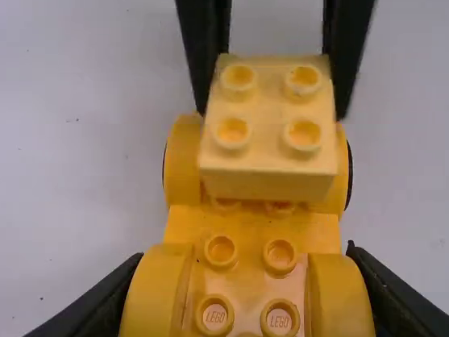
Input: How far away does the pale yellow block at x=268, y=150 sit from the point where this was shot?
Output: 74 mm.
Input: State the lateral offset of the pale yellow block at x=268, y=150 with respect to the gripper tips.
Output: 5 mm to the right.
